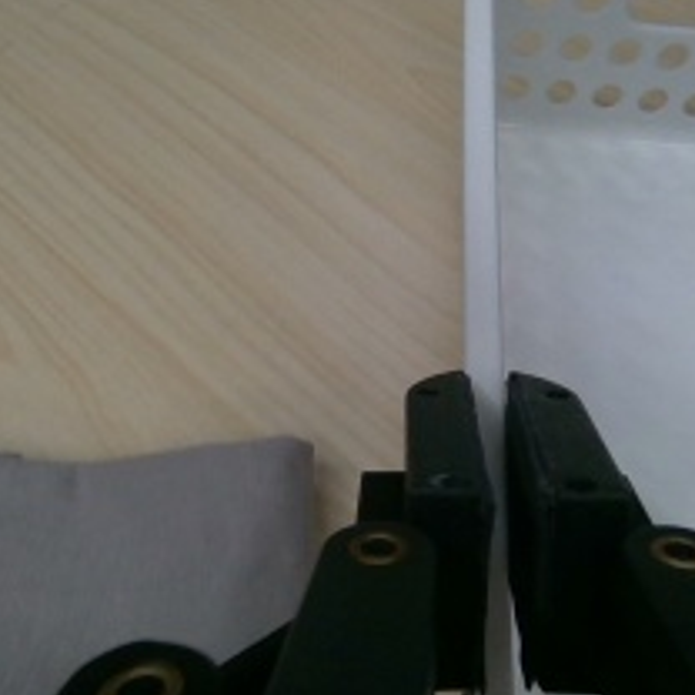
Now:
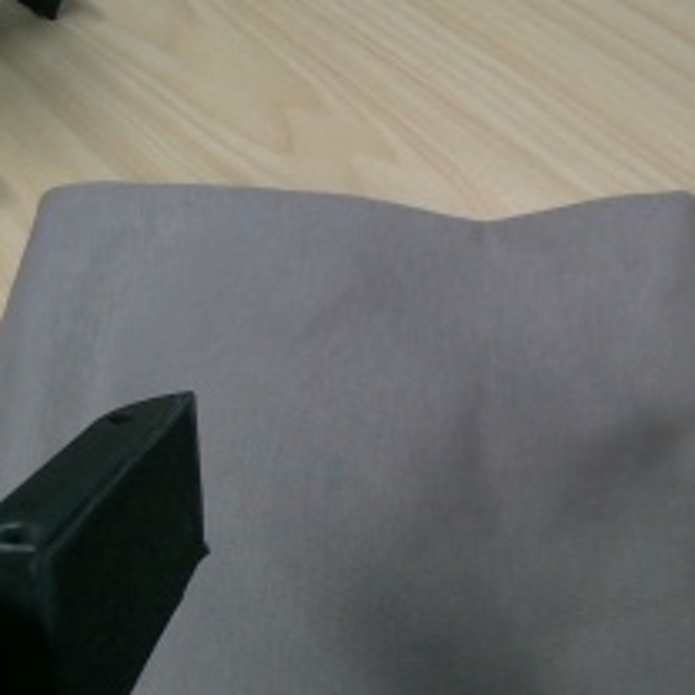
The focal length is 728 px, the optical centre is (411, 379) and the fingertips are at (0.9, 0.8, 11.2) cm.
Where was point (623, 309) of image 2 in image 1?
[198, 597]
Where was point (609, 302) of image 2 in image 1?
[185, 587]
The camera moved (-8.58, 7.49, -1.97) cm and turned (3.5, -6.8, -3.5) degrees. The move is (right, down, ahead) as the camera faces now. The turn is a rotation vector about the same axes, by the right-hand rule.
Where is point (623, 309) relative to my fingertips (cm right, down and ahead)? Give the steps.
Same point in image 1: (198, 597)
Lens distortion: small
Without the rotation = (198, 597) rotated by (-3.5, 6.8, 3.5) degrees = (272, 629)
Disparity in x = 272 − 623 = -351 px
Pixels from centre = 272 − 411 = -139 px
Depth = (focal length × move right − pixels from centre × move ahead) ÷ disparity = (728 × (-8.58) − (-139) × (-1.97)) ÷ (-351) = (-6246.24 − 273.83) ÷ (-351) = -6520.07 ÷ (-351) = 18.6 cm
Right of the camera = (x − centre x) × depth ÷ focal length = (623 − 411) × 18.6 ÷ 728 = 5.4 cm
Down from the camera = (y − centre y) × depth ÷ focal length = (309 − 379) × 18.6 ÷ 728 = -1.8 cm
Offset = (right, down, depth) − fingertips = (5.4, -1.8, 18.6) − (0.9, 0.8, 11.2) = (4.5, -2.6, 7.4) cm
Between the fingers? no
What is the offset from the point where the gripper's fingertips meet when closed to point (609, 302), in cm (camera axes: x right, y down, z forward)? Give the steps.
Same point in image 1: (185, 587)
Lens distortion: small
Without the rotation = (185, 587) rotated by (-3.5, 6.8, 3.5) degrees = (260, 617)
Disparity in x = 260 − 609 = -349 px
Pixels from centre = 260 − 411 = -151 px
Depth = (focal length × move right − pixels from centre × move ahead) ÷ disparity = (728 × (-8.58) − (-151) × (-1.97)) ÷ (-349) = (-6246.24 − 297.47) ÷ (-349) = -6543.71 ÷ (-349) = 18.7 cm
Right of the camera = (x − centre x) × depth ÷ focal length = (609 − 411) × 18.7 ÷ 728 = 5.1 cm
Down from the camera = (y − centre y) × depth ÷ focal length = (302 − 379) × 18.7 ÷ 728 = -2.0 cm
Offset = (right, down, depth) − fingertips = (5.1, -2.0, 18.7) − (0.9, 0.8, 11.2) = (4.2, -2.8, 7.5) cm
Between the fingers? no
